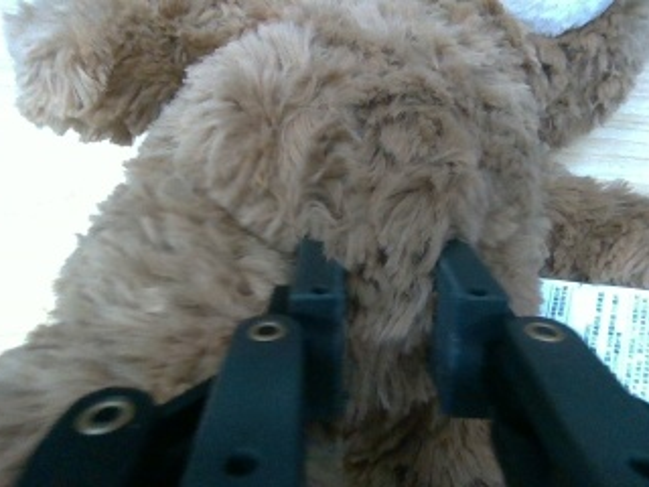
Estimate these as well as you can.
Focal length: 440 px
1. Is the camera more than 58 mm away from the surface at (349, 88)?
Yes.
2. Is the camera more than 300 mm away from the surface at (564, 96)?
No.
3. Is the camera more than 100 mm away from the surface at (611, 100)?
Yes.
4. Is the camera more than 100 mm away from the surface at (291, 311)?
No.
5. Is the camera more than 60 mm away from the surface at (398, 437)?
Yes.
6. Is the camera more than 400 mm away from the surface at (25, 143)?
No.
